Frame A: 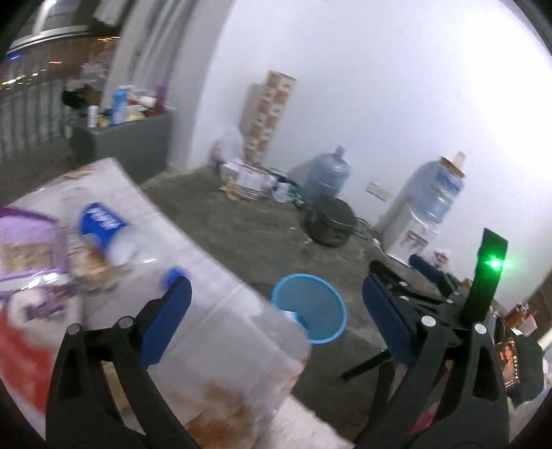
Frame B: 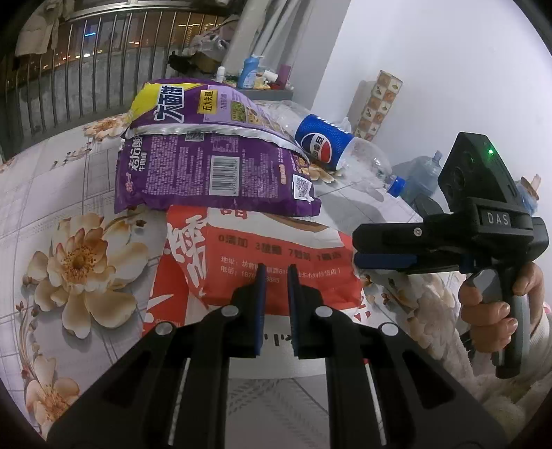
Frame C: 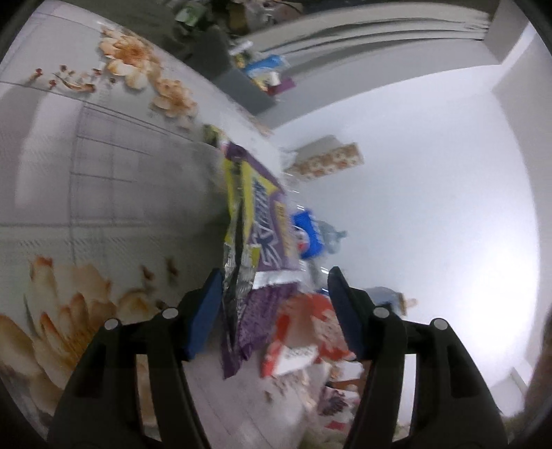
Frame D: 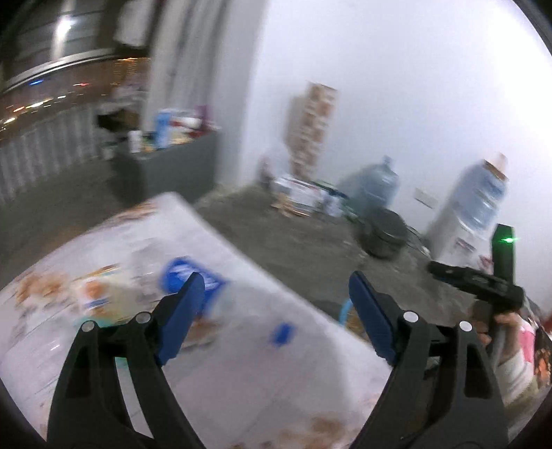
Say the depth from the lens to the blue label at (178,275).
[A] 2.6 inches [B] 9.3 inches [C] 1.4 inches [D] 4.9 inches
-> [B] 9.3 inches
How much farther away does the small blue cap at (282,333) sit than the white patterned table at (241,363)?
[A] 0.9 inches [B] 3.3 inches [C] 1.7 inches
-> [C] 1.7 inches
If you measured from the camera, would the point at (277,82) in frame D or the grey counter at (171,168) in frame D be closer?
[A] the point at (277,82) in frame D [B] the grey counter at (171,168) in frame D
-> [B] the grey counter at (171,168) in frame D
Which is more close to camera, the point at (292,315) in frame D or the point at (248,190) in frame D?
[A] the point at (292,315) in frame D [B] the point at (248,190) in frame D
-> [A] the point at (292,315) in frame D
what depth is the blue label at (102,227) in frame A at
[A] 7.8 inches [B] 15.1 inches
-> [A] 7.8 inches
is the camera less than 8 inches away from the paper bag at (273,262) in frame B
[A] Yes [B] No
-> [A] Yes
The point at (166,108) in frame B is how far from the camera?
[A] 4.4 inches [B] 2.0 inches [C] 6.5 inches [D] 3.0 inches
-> [C] 6.5 inches
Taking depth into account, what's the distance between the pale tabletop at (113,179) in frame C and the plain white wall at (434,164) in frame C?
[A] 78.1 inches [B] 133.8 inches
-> [A] 78.1 inches
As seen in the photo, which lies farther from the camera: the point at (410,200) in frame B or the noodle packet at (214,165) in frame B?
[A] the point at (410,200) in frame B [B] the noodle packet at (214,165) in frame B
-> [A] the point at (410,200) in frame B
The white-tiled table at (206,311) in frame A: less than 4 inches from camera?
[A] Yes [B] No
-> [B] No
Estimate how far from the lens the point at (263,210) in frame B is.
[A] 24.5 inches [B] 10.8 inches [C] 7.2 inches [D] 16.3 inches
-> [C] 7.2 inches
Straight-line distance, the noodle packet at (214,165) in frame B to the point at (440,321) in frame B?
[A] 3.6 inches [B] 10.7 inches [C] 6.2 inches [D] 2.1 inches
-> [B] 10.7 inches
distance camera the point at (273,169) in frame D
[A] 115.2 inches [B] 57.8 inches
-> [B] 57.8 inches
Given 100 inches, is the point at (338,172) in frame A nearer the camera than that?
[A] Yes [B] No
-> [A] Yes
